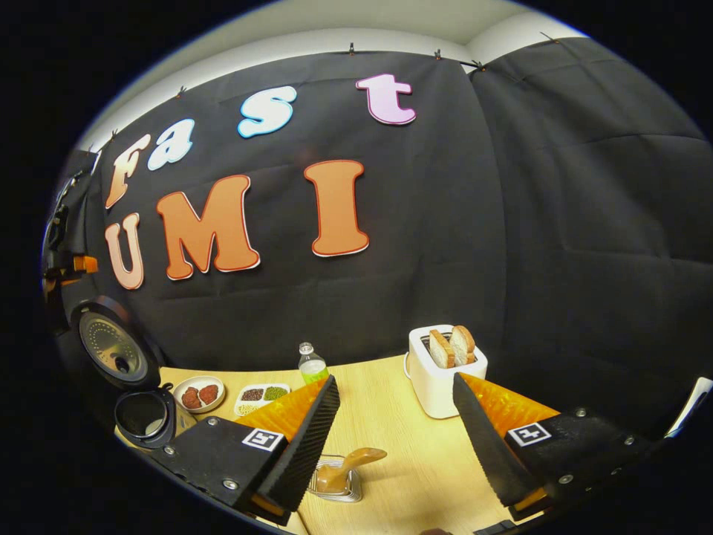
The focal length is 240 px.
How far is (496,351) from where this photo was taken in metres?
0.747

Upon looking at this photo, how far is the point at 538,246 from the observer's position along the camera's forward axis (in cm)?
54.1

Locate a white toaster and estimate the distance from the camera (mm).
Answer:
[437,379], 340 mm

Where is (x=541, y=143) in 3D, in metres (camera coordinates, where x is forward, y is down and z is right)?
(0.442, -0.433, 0.524)

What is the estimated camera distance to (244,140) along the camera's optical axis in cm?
57.1

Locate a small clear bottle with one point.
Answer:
(311, 365)

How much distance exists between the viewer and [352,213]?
0.643 m

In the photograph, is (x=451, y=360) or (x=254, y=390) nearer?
(x=451, y=360)

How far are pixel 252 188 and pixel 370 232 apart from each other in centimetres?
37.6

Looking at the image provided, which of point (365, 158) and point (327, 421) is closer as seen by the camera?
point (327, 421)

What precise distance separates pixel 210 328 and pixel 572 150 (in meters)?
1.255

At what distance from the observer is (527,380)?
0.570 meters

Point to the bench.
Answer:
(403, 461)

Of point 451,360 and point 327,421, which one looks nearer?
point 327,421

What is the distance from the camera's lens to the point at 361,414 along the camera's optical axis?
0.441 m

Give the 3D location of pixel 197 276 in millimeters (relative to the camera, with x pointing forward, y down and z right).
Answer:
(627, 26, -510)

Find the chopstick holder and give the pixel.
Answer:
(336, 482)

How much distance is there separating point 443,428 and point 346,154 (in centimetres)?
80.2

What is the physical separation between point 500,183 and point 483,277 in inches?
14.67

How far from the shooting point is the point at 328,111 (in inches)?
22.66

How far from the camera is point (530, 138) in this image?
1.554 feet

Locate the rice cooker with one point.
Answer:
[136,402]
